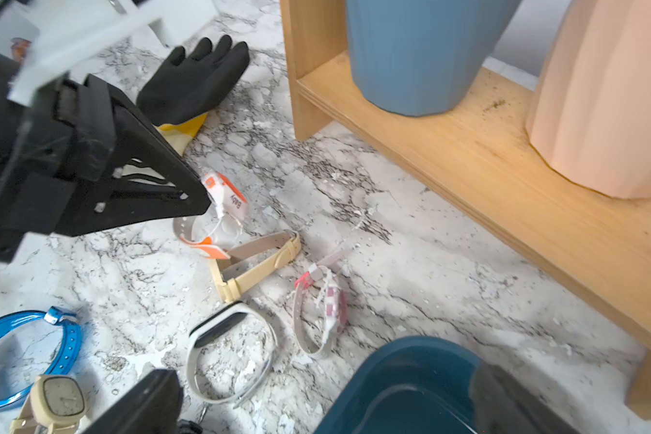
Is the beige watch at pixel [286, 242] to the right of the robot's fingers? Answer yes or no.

no

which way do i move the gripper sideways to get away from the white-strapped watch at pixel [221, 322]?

right

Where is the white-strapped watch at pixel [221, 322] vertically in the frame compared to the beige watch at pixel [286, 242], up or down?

down

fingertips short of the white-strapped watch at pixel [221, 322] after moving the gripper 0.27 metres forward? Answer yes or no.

no

